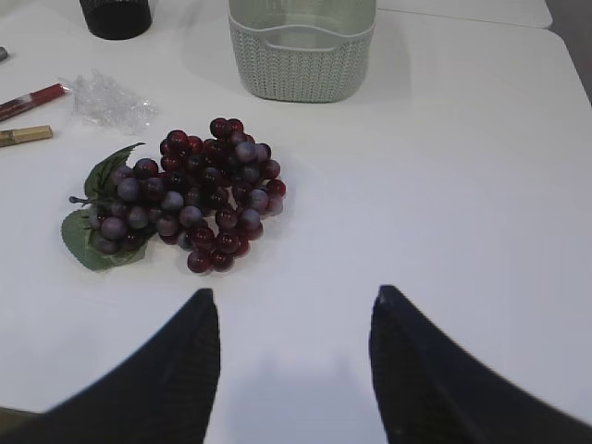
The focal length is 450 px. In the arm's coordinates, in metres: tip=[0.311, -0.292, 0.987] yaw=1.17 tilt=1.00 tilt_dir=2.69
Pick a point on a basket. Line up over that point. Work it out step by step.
Basket: pixel (301, 55)
Going straight down, the gripper lands at: (264, 420)
Error right in the picture ≈ 0.029 m
Error up in the picture ≈ 0.322 m
Picture right, in the arm's axes = (cos(yaw), sin(yaw)) = (cos(1.17), sin(1.17)) = (0.390, 0.921)
Picture up, in the arm's axes = (-sin(yaw), cos(yaw)) = (-0.921, 0.390)
Move = error right × picture right + error up × picture up = 0.029 × (0.390, 0.921) + 0.322 × (-0.921, 0.390) = (-0.285, 0.152) m
New position = tip + move = (0.311, -0.292) + (-0.285, 0.152) = (0.026, -0.140) m
Distance to move = √((-0.285)² + 0.152²) = 0.323 m
Lined up before moving (within 0.02 m)? 0.323 ≥ 0.02, so no
